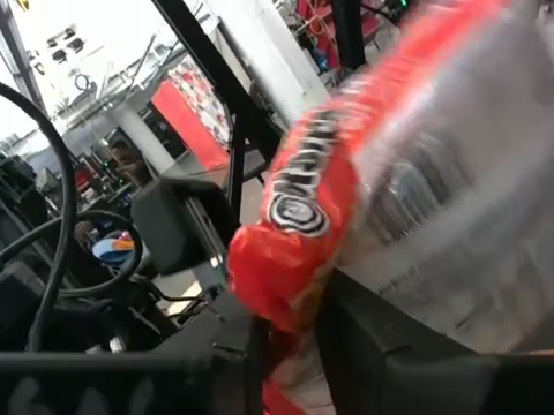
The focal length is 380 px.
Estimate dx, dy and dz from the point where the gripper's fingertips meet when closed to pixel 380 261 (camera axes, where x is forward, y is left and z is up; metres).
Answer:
(0.001, -0.026, 0.004)

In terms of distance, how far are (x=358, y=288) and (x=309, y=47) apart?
5.161 metres

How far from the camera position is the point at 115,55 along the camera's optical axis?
4.085 metres

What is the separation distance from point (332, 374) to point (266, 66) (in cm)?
427.8

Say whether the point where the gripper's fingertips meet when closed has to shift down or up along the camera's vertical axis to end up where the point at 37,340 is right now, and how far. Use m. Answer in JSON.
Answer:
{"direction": "down", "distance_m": 0.041}

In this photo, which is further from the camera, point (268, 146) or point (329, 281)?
point (268, 146)

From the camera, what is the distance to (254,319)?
0.232ft

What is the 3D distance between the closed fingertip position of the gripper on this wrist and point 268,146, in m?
0.582

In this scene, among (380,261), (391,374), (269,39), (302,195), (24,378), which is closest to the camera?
(24,378)

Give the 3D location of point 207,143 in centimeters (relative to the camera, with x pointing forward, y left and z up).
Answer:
(505.9, 95.7, 87.2)

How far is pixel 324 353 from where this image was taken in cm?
8.9

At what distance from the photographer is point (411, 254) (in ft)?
0.379

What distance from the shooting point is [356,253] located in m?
0.106

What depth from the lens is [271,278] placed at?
0.078 metres

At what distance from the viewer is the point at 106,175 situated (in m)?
4.373

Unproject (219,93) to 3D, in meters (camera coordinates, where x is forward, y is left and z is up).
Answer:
(0.626, 0.097, 0.191)

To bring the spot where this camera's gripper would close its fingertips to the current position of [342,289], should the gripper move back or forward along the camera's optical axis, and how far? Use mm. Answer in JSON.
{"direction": "back", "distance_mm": 25}

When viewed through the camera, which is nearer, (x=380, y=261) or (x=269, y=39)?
(x=380, y=261)

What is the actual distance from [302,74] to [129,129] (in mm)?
2229

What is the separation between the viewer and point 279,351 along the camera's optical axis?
0.088 m

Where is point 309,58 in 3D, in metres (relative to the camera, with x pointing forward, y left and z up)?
(4.811, -0.413, 1.909)

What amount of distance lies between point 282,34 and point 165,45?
131.0cm

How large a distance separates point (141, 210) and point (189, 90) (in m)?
4.957

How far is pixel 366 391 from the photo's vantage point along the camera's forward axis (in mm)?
66

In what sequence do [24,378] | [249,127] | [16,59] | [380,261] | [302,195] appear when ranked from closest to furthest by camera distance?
1. [24,378]
2. [302,195]
3. [380,261]
4. [249,127]
5. [16,59]
